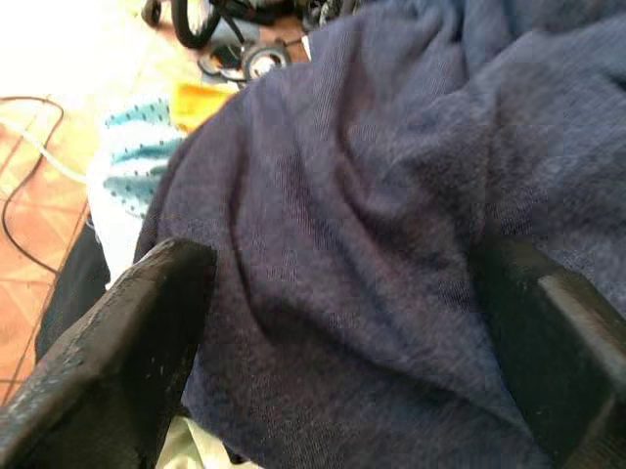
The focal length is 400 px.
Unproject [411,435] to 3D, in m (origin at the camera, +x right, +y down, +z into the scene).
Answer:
(0.022, 0.044, 0.085)

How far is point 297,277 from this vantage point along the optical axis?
93 millimetres

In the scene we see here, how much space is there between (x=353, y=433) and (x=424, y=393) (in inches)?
0.69

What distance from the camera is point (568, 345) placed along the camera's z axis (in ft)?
0.207

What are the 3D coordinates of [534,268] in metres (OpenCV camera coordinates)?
(0.042, 0.007, 0.075)

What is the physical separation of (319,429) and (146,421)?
0.036 m

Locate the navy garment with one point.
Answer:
[372,194]

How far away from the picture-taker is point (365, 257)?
9.0 cm

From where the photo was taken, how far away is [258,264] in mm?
96

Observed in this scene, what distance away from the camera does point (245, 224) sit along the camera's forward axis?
0.103m

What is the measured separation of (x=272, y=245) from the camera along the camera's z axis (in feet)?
0.322

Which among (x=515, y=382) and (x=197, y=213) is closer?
(x=515, y=382)

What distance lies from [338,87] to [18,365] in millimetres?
802

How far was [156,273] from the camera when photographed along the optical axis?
7.3cm

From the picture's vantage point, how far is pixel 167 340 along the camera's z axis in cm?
7.3

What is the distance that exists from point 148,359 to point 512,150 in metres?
0.090
